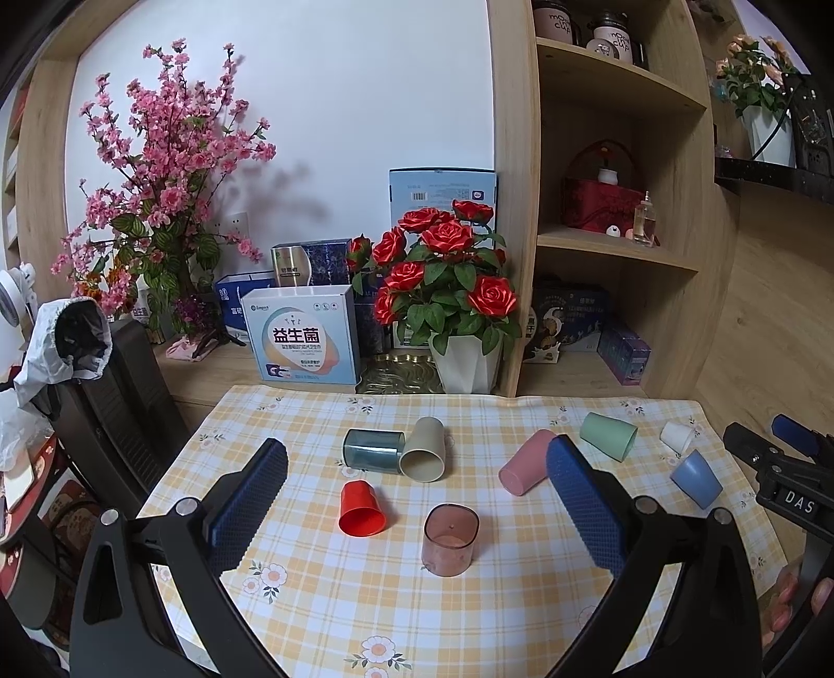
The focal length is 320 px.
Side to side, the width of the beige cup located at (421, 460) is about 7 centimetres.
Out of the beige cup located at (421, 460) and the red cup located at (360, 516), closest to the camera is the red cup.
